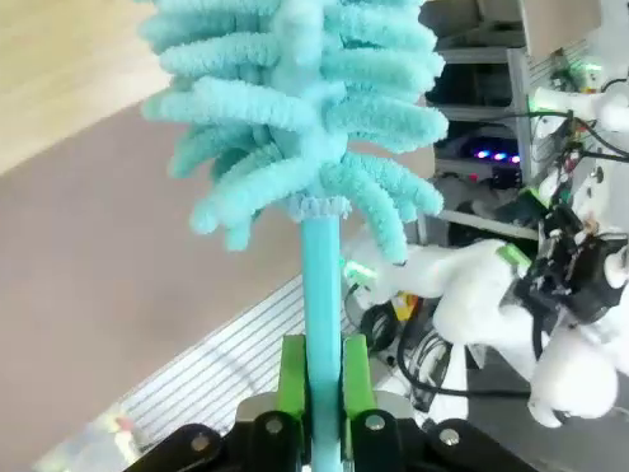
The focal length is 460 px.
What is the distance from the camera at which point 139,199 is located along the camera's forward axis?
64.2 centimetres

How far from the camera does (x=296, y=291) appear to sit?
1.077 metres

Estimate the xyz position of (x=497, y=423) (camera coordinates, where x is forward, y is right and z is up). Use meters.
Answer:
(2.839, 1.265, -1.287)

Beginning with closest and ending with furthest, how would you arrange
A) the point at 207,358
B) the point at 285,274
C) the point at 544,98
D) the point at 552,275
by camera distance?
the point at 552,275
the point at 285,274
the point at 207,358
the point at 544,98

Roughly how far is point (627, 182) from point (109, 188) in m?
3.611

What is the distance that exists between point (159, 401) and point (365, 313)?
0.604m

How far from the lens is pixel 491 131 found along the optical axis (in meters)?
2.403

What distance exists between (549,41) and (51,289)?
1898 mm

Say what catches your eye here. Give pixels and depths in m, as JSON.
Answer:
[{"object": "teal duster", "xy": [291, 99], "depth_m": 0.092}]

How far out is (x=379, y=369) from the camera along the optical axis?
4.175ft

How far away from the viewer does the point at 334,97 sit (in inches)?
3.83

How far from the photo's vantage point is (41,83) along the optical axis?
9.43 inches

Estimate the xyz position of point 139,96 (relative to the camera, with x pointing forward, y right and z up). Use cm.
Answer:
(28.5, -11.7, 9.4)

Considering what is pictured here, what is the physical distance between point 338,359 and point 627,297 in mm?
522

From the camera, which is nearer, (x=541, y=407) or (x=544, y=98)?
(x=541, y=407)

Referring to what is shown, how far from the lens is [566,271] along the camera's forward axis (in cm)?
50.0

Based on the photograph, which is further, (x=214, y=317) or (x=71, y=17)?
(x=214, y=317)

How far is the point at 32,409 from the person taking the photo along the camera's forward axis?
57.9 cm
